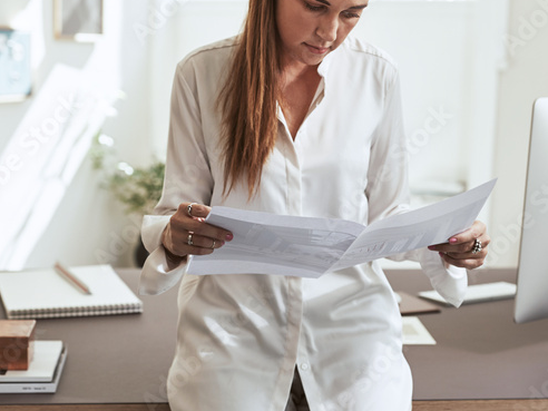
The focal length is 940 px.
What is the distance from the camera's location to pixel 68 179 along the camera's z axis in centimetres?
460

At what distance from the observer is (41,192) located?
14.5ft

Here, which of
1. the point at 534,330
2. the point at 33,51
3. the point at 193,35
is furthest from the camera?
the point at 193,35

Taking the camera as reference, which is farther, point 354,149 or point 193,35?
point 193,35

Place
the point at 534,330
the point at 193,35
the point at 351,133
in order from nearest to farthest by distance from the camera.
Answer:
the point at 351,133 < the point at 534,330 < the point at 193,35

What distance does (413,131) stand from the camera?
4.94 meters

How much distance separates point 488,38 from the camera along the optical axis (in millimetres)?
4453

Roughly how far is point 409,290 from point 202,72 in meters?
0.85

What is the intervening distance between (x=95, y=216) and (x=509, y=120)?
2.13 metres

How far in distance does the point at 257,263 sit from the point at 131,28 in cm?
393

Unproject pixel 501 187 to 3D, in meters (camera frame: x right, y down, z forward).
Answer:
(1.11, -0.09, 4.60)

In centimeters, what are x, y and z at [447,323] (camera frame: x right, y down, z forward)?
(35, 24, 193)

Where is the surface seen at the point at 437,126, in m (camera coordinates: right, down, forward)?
(0.84, -0.41, 4.87)

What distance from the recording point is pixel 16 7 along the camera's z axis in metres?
4.13

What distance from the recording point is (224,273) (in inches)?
55.4

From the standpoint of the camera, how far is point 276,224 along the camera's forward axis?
125 cm

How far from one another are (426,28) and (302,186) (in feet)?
11.5

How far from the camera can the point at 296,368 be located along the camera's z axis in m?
1.49

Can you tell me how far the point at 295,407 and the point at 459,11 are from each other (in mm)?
3589

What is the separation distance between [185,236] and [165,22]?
4.12 metres

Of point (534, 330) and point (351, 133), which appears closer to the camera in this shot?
point (351, 133)

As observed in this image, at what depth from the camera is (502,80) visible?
14.7ft

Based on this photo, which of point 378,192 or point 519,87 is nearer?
point 378,192
